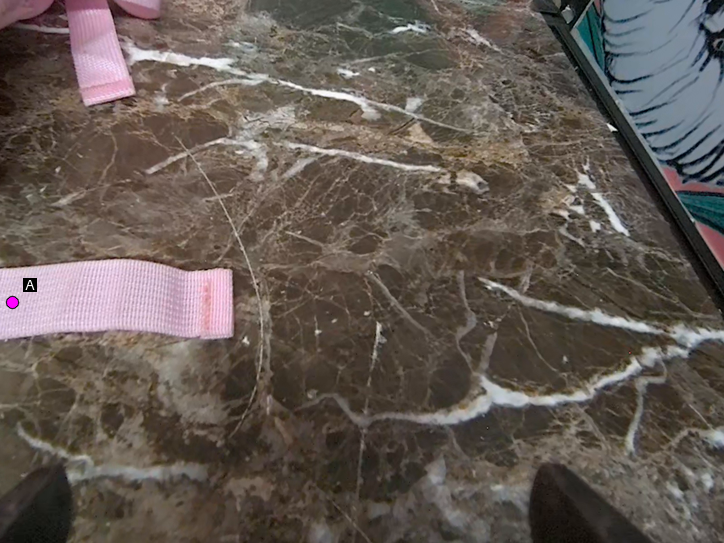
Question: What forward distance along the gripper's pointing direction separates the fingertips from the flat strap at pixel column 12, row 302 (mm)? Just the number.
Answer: 74

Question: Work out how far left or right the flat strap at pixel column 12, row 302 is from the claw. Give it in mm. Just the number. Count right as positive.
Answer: -98

